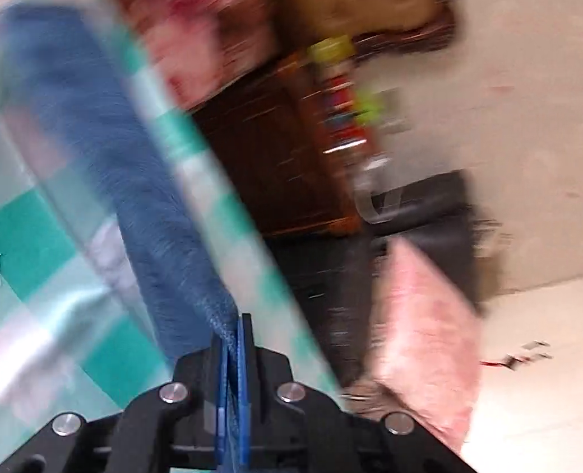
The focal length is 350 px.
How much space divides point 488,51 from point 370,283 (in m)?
0.96

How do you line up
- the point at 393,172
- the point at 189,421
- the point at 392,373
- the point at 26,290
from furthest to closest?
the point at 393,172
the point at 392,373
the point at 26,290
the point at 189,421

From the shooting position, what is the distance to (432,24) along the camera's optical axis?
0.94 metres

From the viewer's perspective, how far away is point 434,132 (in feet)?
4.09

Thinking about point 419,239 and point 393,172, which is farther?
point 393,172

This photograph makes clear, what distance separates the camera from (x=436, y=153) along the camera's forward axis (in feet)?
4.24

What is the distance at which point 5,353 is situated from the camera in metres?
0.14

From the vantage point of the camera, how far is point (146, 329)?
0.24m

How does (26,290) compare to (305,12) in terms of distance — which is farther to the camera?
(305,12)

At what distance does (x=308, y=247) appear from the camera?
3.699 ft

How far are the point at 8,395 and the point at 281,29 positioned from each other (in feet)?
3.96

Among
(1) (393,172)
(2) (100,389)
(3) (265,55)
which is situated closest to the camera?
(2) (100,389)

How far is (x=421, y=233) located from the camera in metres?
1.19

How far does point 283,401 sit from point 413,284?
3.253 feet

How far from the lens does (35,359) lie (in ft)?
0.51

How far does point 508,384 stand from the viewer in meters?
1.24

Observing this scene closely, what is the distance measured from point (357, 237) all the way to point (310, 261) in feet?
0.55

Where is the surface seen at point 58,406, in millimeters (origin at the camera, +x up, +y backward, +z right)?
(-107, -158, -139)

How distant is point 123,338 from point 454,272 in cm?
118.2

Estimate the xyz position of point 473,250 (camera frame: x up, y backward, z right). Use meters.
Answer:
(-0.050, -1.200, 0.705)

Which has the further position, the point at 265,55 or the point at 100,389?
the point at 265,55

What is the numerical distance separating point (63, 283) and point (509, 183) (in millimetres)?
1581

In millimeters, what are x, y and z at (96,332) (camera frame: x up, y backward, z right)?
(-66, -201, -130)
